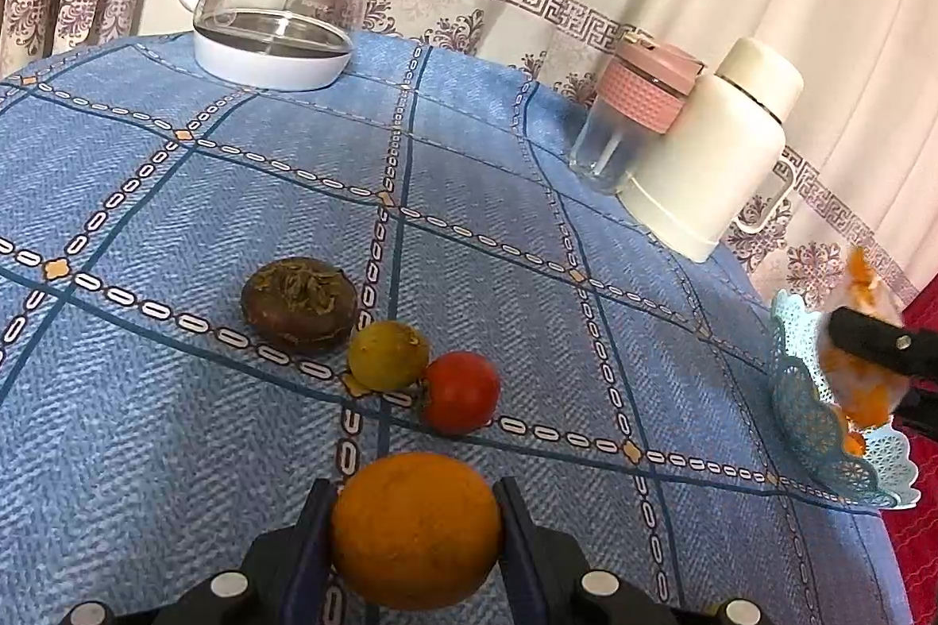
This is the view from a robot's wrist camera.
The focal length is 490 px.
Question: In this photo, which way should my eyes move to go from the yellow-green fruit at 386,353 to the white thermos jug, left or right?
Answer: Right

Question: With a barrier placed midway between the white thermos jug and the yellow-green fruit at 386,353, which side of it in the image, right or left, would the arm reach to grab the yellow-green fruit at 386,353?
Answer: Left

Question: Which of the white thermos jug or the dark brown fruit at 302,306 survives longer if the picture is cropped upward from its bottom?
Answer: The white thermos jug

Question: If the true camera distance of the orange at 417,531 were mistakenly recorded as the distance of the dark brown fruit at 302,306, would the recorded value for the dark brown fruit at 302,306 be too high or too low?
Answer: Too low

